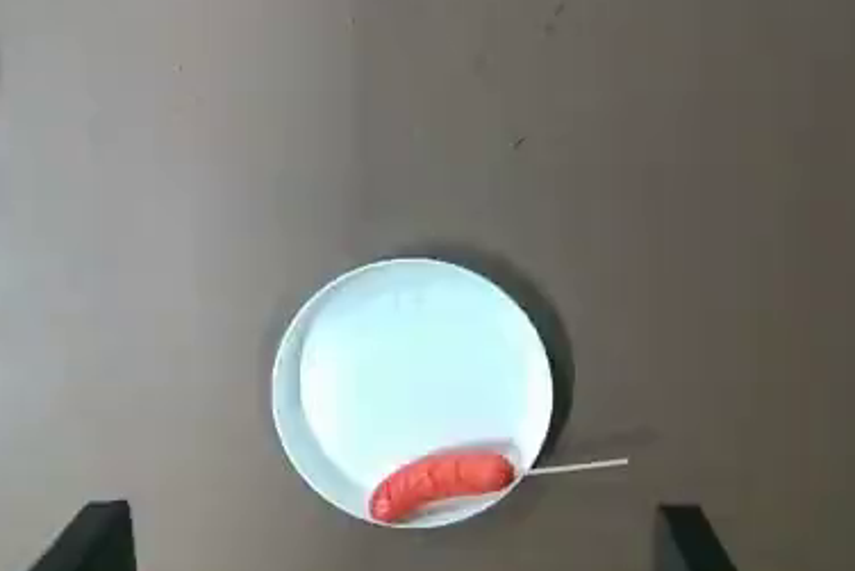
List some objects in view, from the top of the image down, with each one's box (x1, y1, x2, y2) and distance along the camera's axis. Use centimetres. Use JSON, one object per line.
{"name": "white plate", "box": [273, 259, 553, 528], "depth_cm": 58.6}
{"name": "red sausage on stick", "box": [368, 450, 516, 523], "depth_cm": 57.3}

